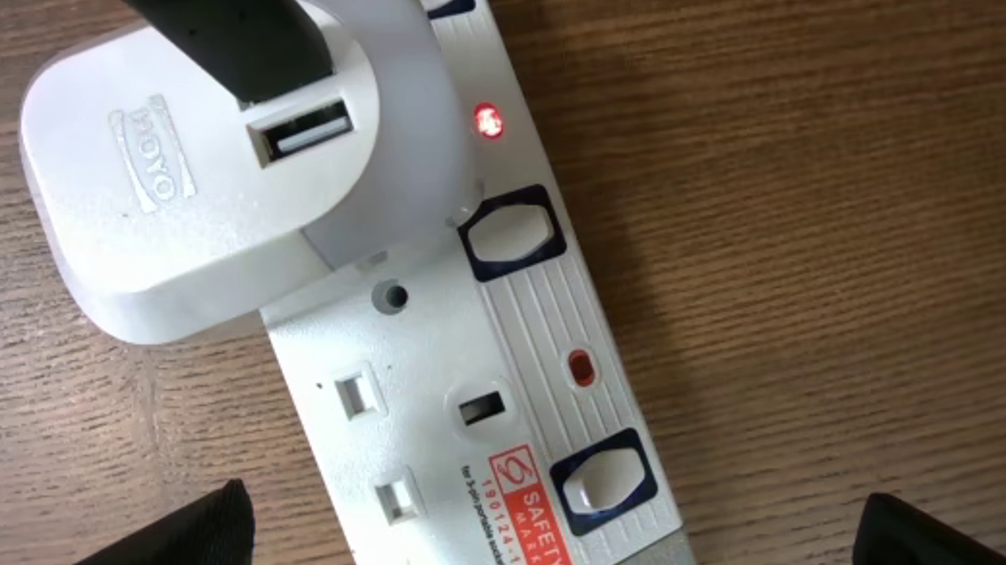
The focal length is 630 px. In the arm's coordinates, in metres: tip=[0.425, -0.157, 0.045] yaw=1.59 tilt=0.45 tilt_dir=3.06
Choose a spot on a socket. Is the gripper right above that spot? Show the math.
Socket: pixel (503, 430)
Going straight down, the gripper lands at: (548, 471)
Gap right in the picture ≈ -0.009 m
Gap up in the picture ≈ 0.008 m
Picture right, in the arm's axes = (cos(yaw), sin(yaw)) = (cos(1.59), sin(1.59)) = (-0.019, 1.000)
Picture up, in the arm's axes = (-sin(yaw), cos(yaw)) = (-1.000, -0.019)
Move = gap right × picture right + gap up × picture up = -0.009 × (-0.019, 1.000) + 0.008 × (-1.000, -0.019) = (-0.008, -0.009) m
Goal = tip + move = (0.425, -0.157) + (-0.008, -0.009) = (0.417, -0.166) m
Distance to move = √((-0.008)² + (-0.009)²) = 0.012 m
Lined up (within 0.02 m)? 0.012 < 0.02, so yes
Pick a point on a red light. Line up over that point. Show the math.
Red light: pixel (490, 124)
Going straight down, the gripper lands at: (548, 471)
Gap right in the picture ≈ -0.012 m
Gap up in the picture ≈ 0.068 m
Picture right, in the arm's axes = (cos(yaw), sin(yaw)) = (cos(1.59), sin(1.59)) = (-0.019, 1.000)
Picture up, in the arm's axes = (-sin(yaw), cos(yaw)) = (-1.000, -0.019)
Move = gap right × picture right + gap up × picture up = -0.012 × (-0.019, 1.000) + 0.068 × (-1.000, -0.019) = (-0.068, -0.013) m
Goal = tip + move = (0.425, -0.157) + (-0.068, -0.013) = (0.357, -0.170) m
Distance to move = √((-0.068)² + (-0.013)²) = 0.069 m
Lined up already (within 0.02 m)? 0.069 ≥ 0.02, so no
